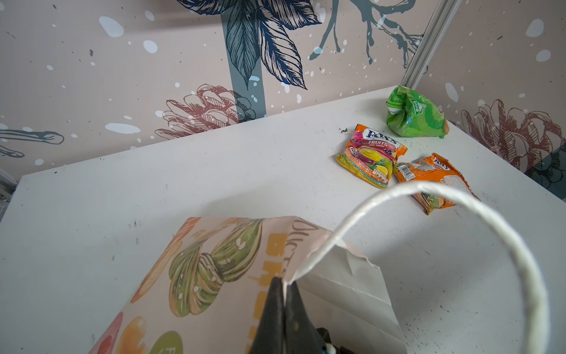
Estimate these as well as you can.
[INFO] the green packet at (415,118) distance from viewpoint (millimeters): 505
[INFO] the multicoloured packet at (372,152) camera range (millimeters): 467
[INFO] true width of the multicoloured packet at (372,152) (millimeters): 114
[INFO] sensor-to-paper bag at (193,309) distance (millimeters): 120
